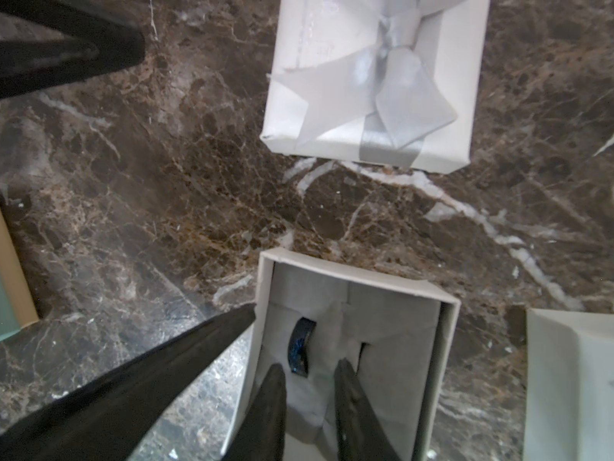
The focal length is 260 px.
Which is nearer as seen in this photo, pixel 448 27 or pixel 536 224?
pixel 448 27

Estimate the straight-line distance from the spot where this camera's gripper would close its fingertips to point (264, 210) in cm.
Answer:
7.3

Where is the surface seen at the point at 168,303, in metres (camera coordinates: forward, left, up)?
(0.137, 0.073, -0.036)

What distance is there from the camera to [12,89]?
8.9 cm

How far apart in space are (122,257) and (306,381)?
114 millimetres

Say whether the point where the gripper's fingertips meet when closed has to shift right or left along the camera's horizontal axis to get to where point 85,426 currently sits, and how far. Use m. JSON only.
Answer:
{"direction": "left", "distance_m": 0.044}

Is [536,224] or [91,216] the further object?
[91,216]

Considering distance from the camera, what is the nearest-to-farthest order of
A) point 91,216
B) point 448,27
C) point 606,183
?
point 448,27 < point 606,183 < point 91,216

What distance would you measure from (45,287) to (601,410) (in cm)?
25.7

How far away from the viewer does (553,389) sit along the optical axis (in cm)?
10.2

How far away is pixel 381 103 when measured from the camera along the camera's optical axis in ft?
0.272

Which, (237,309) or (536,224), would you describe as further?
(536,224)

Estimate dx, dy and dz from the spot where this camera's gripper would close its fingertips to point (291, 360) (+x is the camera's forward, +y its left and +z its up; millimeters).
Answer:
(7, 8, 2)

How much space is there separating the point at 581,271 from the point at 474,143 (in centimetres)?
7.0

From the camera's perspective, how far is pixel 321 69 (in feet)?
0.285

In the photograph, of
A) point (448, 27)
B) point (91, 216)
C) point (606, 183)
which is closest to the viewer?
point (448, 27)

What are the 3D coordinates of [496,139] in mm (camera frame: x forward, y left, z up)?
(117, -87, 39)

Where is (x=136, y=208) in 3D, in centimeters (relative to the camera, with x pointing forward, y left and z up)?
(13.9, 9.1, 1.1)

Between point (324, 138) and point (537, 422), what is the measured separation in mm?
142

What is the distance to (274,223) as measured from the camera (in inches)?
5.10

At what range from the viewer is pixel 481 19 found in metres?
0.083

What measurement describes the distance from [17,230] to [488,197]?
251 millimetres

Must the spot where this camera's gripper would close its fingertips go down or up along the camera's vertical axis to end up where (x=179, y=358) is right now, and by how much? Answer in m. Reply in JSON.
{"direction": "up", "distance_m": 0.019}

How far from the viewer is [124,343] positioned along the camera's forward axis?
14.0 centimetres

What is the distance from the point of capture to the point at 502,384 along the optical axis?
0.117 metres

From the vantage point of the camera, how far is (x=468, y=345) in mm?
119

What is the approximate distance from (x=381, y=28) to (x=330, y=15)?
1.8 centimetres
